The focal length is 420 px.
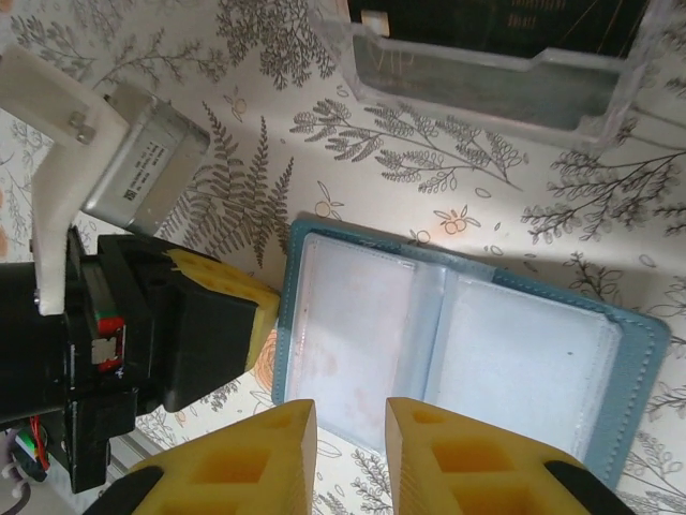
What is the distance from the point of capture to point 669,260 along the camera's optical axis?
0.140 m

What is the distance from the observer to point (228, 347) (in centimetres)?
18.1

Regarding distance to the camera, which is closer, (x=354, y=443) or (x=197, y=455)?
(x=197, y=455)

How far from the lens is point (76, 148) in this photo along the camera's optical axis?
0.124m

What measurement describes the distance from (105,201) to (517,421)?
170mm

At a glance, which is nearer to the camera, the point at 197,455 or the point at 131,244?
the point at 197,455

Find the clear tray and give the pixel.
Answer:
(482, 102)

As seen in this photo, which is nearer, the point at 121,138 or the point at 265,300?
the point at 121,138

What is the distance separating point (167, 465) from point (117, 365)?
3.29 inches

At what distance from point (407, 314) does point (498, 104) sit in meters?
0.089

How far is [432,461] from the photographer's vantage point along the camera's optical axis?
0.064 metres

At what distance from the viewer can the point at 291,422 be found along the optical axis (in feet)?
0.256

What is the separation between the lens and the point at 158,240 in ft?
0.640

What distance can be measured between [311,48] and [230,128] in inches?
2.43

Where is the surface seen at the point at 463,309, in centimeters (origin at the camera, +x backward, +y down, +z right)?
(-16.7, 2.1, 4.7)

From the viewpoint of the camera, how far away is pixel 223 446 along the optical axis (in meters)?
0.071

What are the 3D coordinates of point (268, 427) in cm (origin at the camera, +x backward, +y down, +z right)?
(-7.6, 3.1, -1.4)

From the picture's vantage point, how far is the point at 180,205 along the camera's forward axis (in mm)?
253
